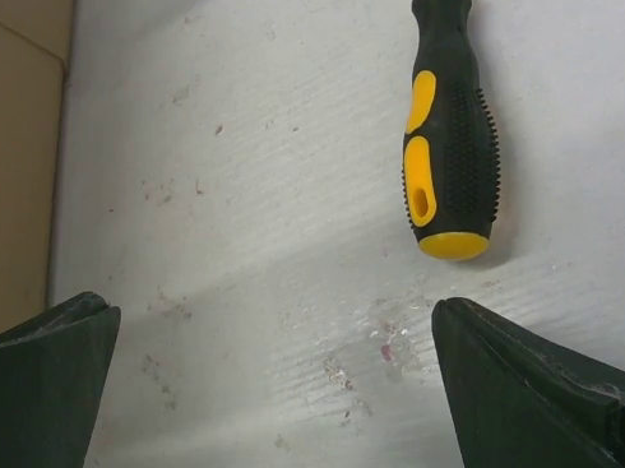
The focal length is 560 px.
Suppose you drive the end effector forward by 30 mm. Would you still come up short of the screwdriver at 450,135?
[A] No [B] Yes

B

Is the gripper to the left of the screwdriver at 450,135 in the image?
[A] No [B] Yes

B

